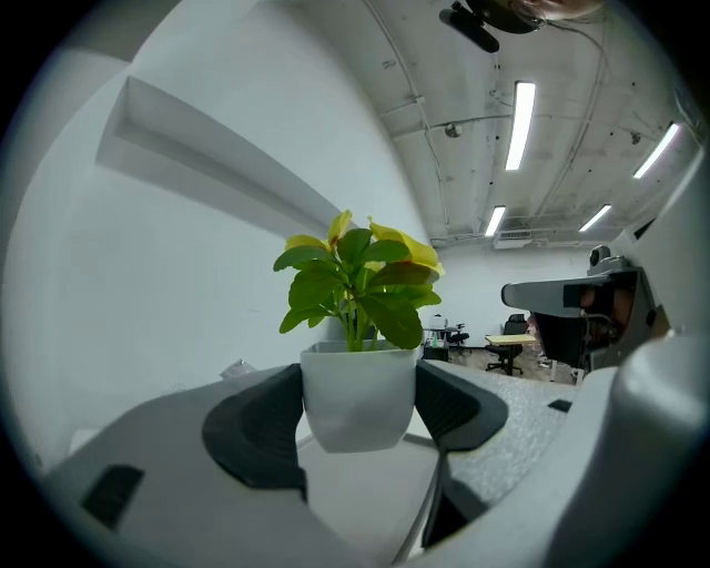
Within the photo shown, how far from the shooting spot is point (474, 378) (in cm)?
5.5

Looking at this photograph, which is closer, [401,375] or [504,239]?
[401,375]

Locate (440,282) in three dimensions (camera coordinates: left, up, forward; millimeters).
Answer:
(-2582, 37, 4845)

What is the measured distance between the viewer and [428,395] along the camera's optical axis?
0.07 m

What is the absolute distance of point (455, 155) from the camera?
195.4 centimetres

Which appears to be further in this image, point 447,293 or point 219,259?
point 447,293

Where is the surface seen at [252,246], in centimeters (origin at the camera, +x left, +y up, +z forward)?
(34.8, 12.3, 50.3)

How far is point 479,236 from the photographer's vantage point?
395.2cm

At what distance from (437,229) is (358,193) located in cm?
368.8

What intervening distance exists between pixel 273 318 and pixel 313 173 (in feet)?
1.80

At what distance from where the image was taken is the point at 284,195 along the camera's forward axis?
1.885 ft

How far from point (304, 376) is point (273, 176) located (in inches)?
24.12

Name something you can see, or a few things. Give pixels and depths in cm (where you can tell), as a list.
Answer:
- white pot (358, 393): 7.5 cm
- green leaves (356, 292)

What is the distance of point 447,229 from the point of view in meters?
3.80

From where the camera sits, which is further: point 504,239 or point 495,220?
point 504,239

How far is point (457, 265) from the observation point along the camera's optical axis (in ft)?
15.36

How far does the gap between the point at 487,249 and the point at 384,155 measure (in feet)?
15.70

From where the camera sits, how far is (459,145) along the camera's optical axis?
5.769 feet
